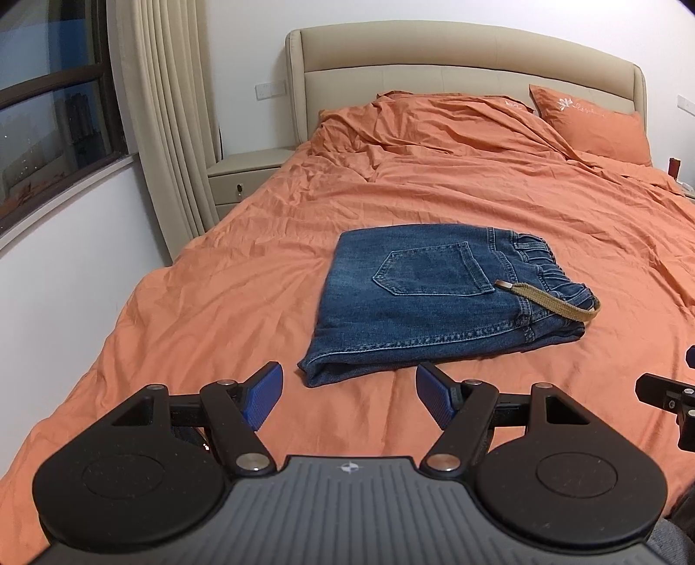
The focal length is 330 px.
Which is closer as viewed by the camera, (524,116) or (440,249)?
(440,249)

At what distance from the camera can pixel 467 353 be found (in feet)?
0.95

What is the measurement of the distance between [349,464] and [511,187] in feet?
2.59

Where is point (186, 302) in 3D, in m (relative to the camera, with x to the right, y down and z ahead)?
(-0.205, 0.015, 0.372)

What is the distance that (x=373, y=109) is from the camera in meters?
1.08

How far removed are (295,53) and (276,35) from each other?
0.21 m

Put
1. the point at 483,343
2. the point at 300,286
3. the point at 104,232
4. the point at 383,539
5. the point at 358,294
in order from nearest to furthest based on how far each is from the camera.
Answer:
the point at 383,539, the point at 483,343, the point at 358,294, the point at 300,286, the point at 104,232

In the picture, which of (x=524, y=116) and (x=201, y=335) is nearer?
(x=201, y=335)

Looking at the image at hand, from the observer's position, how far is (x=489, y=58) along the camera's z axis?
104.5 cm

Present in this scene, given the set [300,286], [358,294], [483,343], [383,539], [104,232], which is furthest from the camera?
[104,232]

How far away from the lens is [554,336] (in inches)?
12.02

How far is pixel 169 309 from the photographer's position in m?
0.36

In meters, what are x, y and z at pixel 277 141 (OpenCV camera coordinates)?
(-0.371, -0.785, 1.546)

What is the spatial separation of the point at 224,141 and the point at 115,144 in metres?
0.67

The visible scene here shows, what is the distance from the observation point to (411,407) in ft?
0.82

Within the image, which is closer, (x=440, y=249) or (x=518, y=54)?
(x=440, y=249)

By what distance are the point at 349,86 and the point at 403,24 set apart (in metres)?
0.40

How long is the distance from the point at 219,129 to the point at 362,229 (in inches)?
57.67

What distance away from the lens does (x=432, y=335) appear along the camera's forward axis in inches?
11.69

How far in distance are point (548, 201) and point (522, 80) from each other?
36.02 inches

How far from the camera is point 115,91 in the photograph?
2.942ft

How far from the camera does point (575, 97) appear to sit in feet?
3.13

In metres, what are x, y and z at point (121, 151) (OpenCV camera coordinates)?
(-0.987, -0.607, 1.056)
